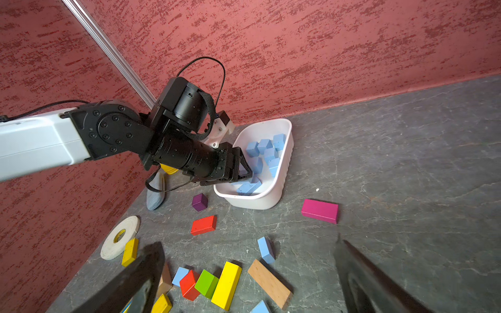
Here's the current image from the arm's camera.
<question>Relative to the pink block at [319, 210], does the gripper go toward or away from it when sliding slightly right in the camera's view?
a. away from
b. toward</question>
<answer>b</answer>
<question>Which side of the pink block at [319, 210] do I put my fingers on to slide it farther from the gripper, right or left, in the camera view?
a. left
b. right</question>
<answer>a</answer>
